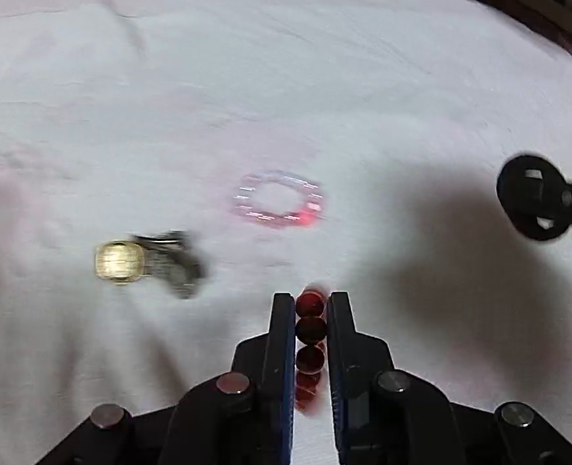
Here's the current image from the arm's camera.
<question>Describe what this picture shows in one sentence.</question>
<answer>A black gripper is at a string of dark red beads above a pale, cloth-like surface, where a pink beaded bracelet, a gold-faced watch and a round black object also lie.</answer>
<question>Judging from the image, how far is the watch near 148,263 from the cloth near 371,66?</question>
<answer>0.273 m</answer>
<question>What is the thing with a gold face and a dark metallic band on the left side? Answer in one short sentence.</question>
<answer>It looks like a wristwatch.</answer>
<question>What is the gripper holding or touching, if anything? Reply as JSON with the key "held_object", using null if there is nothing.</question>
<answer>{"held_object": "string of dark red beads"}</answer>
